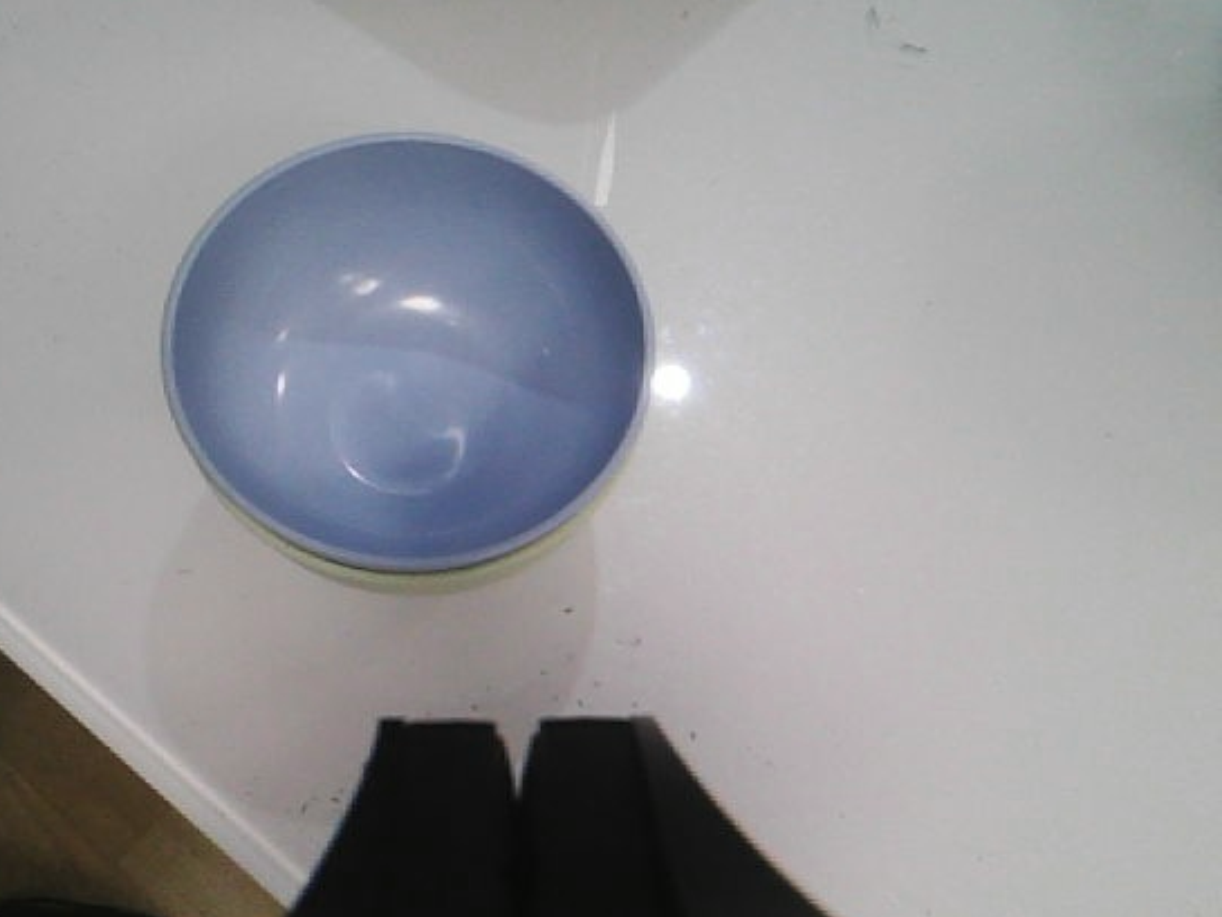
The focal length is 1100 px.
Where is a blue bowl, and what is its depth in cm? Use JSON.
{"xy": [406, 328], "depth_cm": 36.2}
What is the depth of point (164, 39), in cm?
45.1
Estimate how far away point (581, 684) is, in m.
0.338
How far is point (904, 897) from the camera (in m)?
0.314
